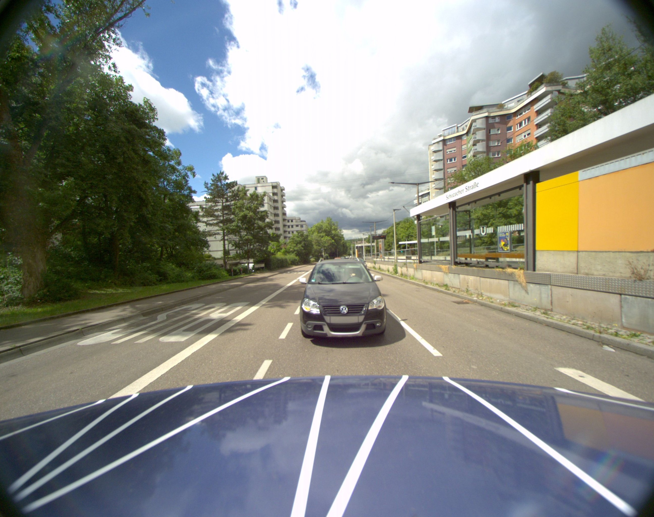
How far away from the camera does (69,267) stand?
527 inches

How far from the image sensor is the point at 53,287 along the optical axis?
27.5ft

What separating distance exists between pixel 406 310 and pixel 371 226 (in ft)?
72.4

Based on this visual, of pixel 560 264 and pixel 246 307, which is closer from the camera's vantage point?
pixel 560 264

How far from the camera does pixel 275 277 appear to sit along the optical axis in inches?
829

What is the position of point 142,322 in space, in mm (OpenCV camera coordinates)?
(-5319, 1772, 6577)

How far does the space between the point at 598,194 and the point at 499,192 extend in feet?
10.1

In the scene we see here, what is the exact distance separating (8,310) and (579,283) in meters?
15.9

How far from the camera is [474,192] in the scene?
24.1 feet

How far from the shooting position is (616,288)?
388 cm

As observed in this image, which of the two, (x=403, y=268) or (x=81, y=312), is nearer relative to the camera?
(x=81, y=312)

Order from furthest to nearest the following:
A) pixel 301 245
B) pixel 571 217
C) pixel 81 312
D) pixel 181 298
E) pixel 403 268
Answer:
pixel 301 245 > pixel 403 268 > pixel 181 298 > pixel 81 312 > pixel 571 217

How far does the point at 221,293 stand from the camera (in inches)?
453

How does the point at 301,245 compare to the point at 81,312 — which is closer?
the point at 81,312

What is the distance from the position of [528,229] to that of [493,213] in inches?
1288

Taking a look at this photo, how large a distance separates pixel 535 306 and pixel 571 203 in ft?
7.77

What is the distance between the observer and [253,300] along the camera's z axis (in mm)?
9661

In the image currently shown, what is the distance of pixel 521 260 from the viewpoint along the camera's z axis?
6.09 meters

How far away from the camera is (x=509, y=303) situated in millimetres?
6359

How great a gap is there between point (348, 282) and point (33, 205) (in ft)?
35.6

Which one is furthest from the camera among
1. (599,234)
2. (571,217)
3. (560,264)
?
(560,264)

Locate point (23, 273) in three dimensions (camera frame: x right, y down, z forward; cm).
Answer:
(-1275, 51, 960)

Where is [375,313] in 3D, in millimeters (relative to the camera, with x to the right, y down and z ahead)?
(836, 935, 4066)
